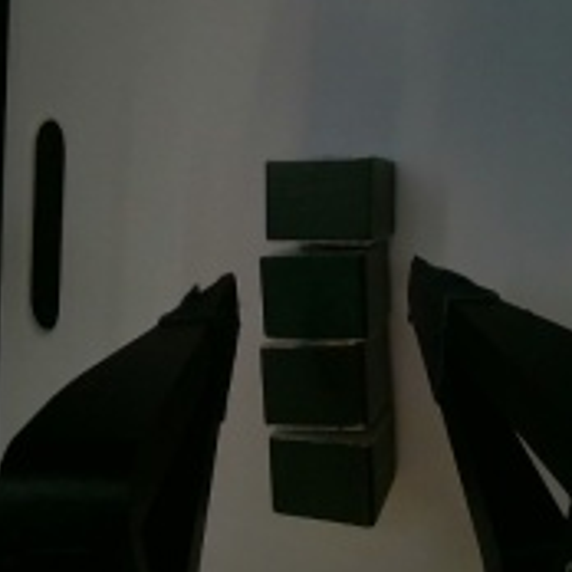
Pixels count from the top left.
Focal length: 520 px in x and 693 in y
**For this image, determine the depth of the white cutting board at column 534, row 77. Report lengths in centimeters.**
16.4 cm

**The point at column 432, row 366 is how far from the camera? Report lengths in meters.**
0.131 m

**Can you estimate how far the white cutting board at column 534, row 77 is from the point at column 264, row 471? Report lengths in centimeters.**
14.8 cm

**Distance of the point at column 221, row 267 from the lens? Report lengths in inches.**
8.4 in

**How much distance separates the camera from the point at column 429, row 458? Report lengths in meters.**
0.184 m

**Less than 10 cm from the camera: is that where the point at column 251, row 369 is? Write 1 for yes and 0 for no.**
0

